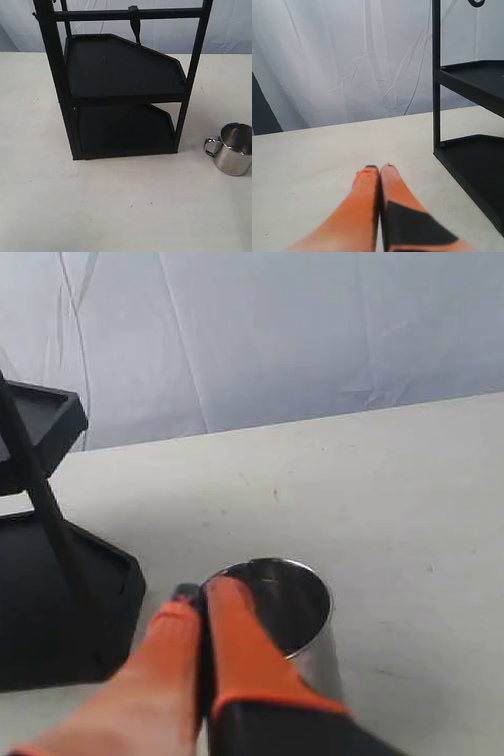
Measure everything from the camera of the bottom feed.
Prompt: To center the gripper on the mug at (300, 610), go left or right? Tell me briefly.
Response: The mug at (300, 610) lies to the gripper's right.

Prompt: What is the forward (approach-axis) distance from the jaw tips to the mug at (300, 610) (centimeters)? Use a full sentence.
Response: The remaining forward travel before the fingers are even with the mug at (300, 610) is 16.5 cm.

